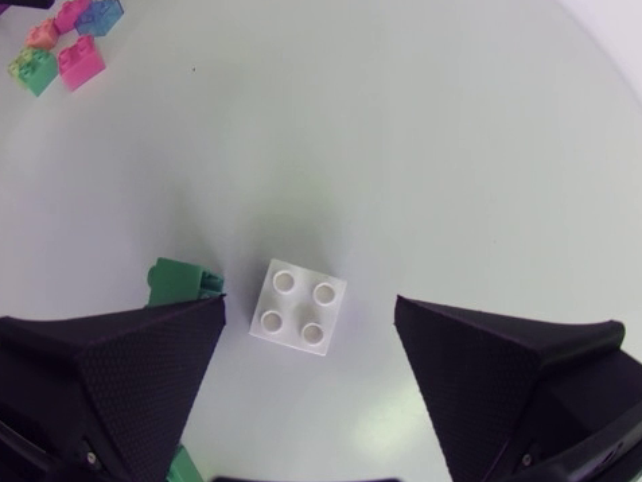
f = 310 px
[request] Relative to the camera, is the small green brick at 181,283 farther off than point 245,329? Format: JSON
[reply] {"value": false}
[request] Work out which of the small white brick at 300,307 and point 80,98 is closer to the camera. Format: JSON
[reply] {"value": "small white brick at 300,307"}
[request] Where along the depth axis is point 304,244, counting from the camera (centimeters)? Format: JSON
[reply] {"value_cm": 14.1}
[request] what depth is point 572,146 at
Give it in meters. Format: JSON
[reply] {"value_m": 0.186}
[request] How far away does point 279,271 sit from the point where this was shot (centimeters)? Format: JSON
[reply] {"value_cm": 11.8}
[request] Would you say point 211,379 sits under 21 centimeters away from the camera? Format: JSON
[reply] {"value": true}
